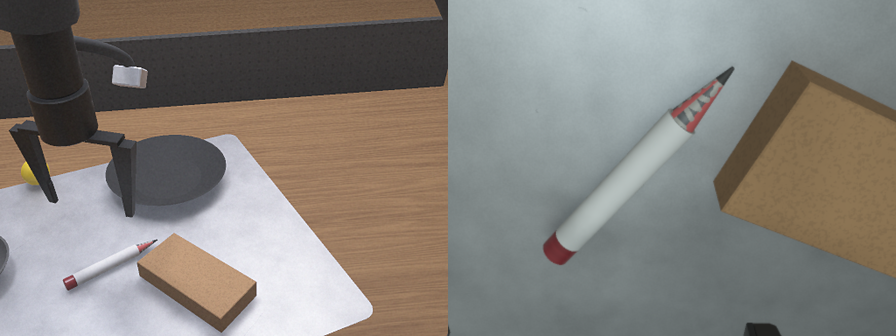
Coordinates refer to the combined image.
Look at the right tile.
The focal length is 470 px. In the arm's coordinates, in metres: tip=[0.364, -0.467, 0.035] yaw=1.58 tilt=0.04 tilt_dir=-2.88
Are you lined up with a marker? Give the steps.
Marker: pixel (632, 172)
Going straight down, the gripper lands at: (608, 177)
Error right in the picture ≈ 0.011 m
Error up in the picture ≈ 0.007 m
Picture right, in the arm's axes = (cos(yaw), sin(yaw)) = (cos(1.58), sin(1.58)) = (-0.009, 1.000)
Picture up, in the arm's axes = (-sin(yaw), cos(yaw)) = (-1.000, -0.009)
Move = error right × picture right + error up × picture up = 0.011 × (-0.009, 1.000) + 0.007 × (-1.000, -0.009) = (-0.007, 0.011) m
Goal = tip + move = (0.364, -0.467) + (-0.007, 0.011) = (0.357, -0.456) m
Distance to move = √((-0.007)² + 0.011²) = 0.013 m
Lined up (within 0.02 m)? 0.013 < 0.02, so yes
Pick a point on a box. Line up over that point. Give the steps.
Box: pixel (848, 180)
Going straight down, the gripper lands at: (608, 177)
Error right in the picture ≈ 0.102 m
Error up in the picture ≈ 0.012 m
Picture right, in the arm's axes = (cos(yaw), sin(yaw)) = (cos(1.58), sin(1.58)) = (-0.009, 1.000)
Picture up, in the arm's axes = (-sin(yaw), cos(yaw)) = (-1.000, -0.009)
Move = error right × picture right + error up × picture up = 0.102 × (-0.009, 1.000) + 0.012 × (-1.000, -0.009) = (-0.013, 0.102) m
Goal = tip + move = (0.364, -0.467) + (-0.013, 0.102) = (0.351, -0.365) m
Distance to move = √((-0.013)² + 0.102²) = 0.103 m
Lined up to begin with (within 0.02 m)? 0.103 ≥ 0.02, so no
